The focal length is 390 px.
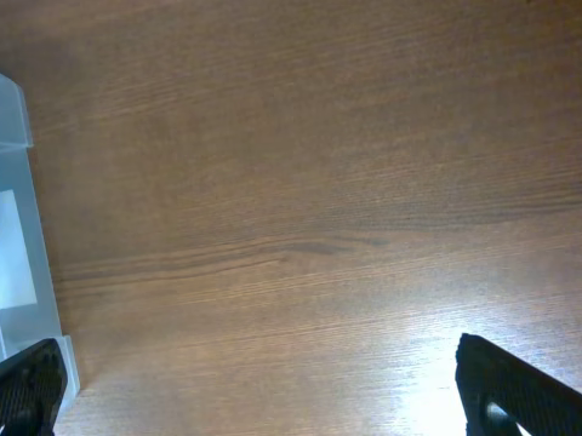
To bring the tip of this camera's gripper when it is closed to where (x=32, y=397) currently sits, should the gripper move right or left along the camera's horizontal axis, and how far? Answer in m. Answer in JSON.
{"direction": "left", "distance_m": 0.045}

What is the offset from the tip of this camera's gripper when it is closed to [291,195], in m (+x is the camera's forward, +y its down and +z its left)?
(0.297, -0.057, -0.010)

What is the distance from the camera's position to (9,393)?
70 mm

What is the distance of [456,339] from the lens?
15.71 inches

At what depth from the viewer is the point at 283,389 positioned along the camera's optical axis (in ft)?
1.319

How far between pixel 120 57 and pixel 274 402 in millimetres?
388

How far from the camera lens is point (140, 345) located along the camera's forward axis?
400mm

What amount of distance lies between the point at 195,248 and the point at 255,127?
0.136 meters

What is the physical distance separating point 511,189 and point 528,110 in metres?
0.074

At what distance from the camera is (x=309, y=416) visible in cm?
40.3

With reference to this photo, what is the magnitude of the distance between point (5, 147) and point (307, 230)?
30.5cm

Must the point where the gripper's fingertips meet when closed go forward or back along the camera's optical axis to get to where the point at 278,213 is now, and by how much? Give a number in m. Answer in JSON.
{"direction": "forward", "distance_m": 0.298}

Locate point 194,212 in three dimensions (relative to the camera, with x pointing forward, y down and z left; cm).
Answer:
(39.2, -0.5, 9.8)

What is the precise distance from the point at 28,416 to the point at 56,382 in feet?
0.035

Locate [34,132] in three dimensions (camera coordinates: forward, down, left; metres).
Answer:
(0.388, -0.091, 0.271)

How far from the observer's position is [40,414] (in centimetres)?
8.1

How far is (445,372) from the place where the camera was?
1.315 feet

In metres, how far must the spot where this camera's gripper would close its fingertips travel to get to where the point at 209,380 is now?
0.344

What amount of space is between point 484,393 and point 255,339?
33.2 centimetres

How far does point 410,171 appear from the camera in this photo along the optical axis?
0.390m

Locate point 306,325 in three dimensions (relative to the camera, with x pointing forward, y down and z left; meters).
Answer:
(0.398, 0.108, -0.014)

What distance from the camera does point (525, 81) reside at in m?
0.386
